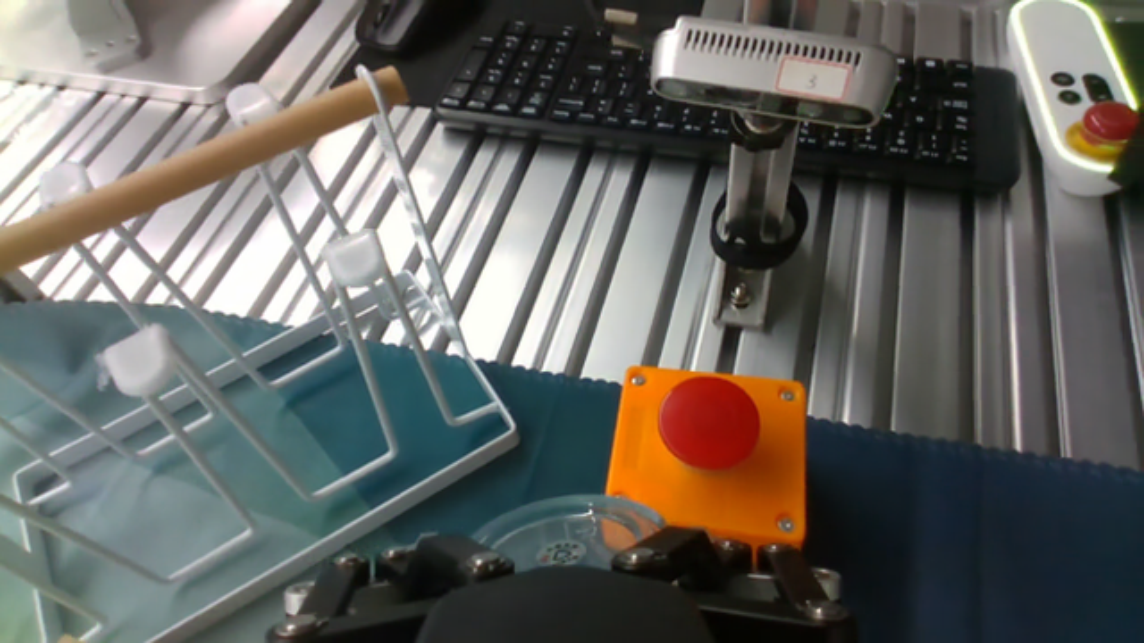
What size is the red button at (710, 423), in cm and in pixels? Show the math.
True size: about 3.8 cm
Edges: (660, 423), (758, 423)
Size in the image = 758 - 660 = 98 px
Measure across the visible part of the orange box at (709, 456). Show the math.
True size: about 7.7 cm
Edges: (614, 446), (804, 467)
Size in the image = sqrt((804 - 614)^2 + (467 - 446)^2) = 191 px
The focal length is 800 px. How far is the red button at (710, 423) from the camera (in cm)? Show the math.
Depth = focal length * true size / size in the image = 800 * 3.8 / 98 = 31.0 cm
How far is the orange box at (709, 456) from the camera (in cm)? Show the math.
Depth = focal length * true size / size in the image = 800 * 7.7 / 191 = 32.3 cm
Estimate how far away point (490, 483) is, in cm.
40.3
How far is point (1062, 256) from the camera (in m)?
0.456
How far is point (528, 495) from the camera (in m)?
0.397
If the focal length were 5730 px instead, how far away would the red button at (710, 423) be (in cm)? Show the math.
Depth = focal length * true size / size in the image = 5730 * 3.8 / 98 = 222.2 cm
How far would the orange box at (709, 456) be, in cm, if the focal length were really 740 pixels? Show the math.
Depth = focal length * true size / size in the image = 740 * 7.7 / 191 = 29.8 cm
